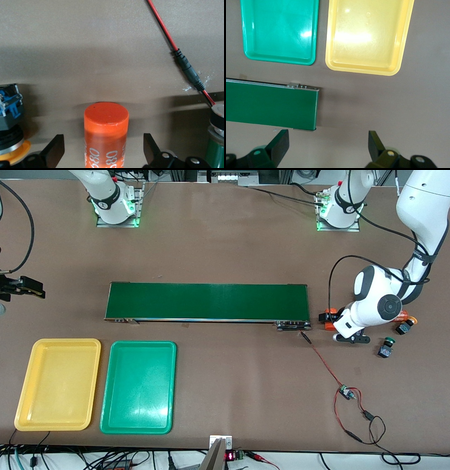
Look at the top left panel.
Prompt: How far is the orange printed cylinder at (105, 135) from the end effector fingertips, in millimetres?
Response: 46

